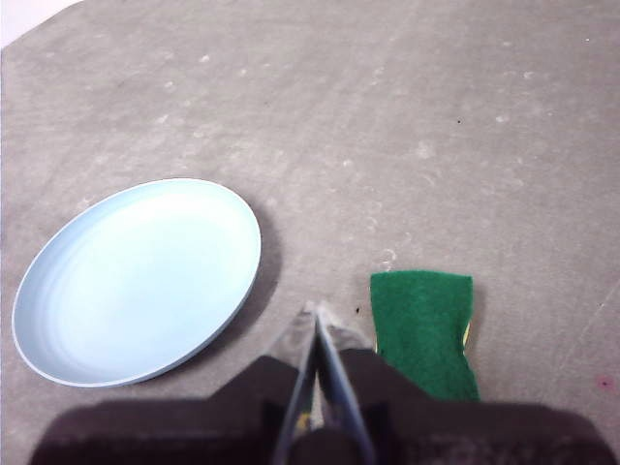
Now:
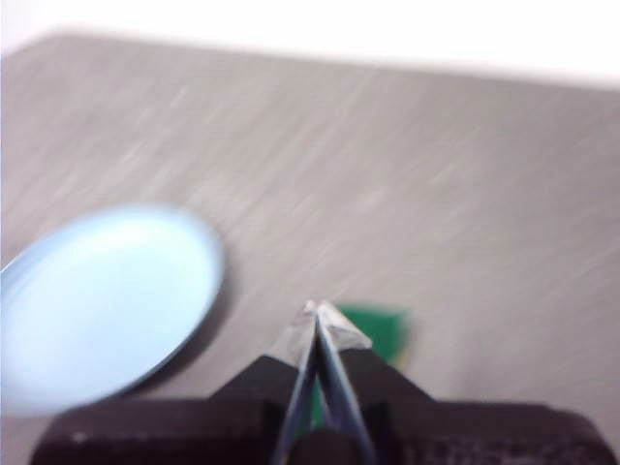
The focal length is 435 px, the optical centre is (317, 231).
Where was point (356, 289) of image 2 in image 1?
[410, 252]
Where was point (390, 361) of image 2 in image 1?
[456, 331]
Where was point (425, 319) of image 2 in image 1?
[492, 282]
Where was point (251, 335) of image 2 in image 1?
[299, 307]
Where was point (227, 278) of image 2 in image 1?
[269, 247]
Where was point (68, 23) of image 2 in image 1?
out of view
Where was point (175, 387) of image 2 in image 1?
[224, 365]
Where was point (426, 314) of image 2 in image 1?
[493, 277]
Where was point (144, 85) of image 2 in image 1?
[170, 48]
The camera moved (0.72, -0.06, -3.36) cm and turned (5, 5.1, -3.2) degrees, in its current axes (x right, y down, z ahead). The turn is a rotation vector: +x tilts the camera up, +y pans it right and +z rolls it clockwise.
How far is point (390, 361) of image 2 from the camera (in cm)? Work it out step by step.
Same point in image 1: (456, 331)
Lens distortion: small
Corrected for the turn = (456, 331) rotated by (-5, -5.1, 3.2) degrees = (410, 376)
Shift in x = 410 - 390 = 20 px
Pixels from centre = 410 - 317 = 93 px
Depth = (focal length * move right - pixels from centre * move ahead) / shift = (435 * 0.72 - 93 * (-3.36)) / 20 = (313.2 - (-312.48)) / 20 = 625.68 / 20 = 31.3 cm
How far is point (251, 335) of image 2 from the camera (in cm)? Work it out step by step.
Same point in image 1: (299, 307)
Lens distortion: small
Corrected for the turn = (299, 307) rotated by (-5, -5.1, 3.2) degrees = (254, 345)
Shift in y = 345 - 335 = 10 px
Pixels from centre = 345 - 231 = 114 px
Depth = (focal length * move down - pixels from centre * move ahead) / shift = (435 * (-0.06) - 114 * (-3.36)) / 10 = (-26.1 - (-383.04)) / 10 = 356.94 / 10 = 35.7 cm
